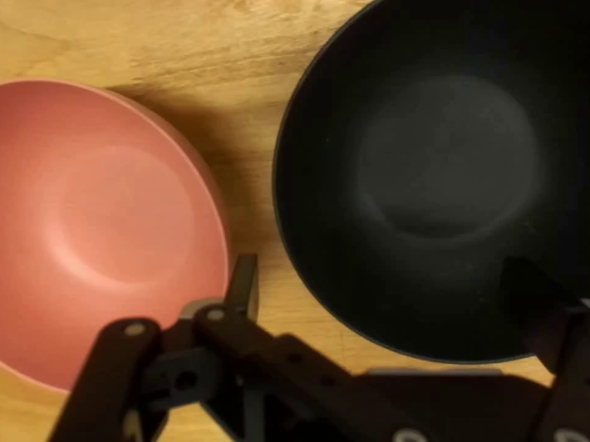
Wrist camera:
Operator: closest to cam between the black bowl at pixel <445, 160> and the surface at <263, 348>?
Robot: The nearer one is the surface at <263, 348>.
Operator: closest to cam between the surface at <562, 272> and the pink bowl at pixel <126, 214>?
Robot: The nearer one is the surface at <562, 272>.
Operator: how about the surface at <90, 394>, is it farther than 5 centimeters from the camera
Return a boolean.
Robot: true
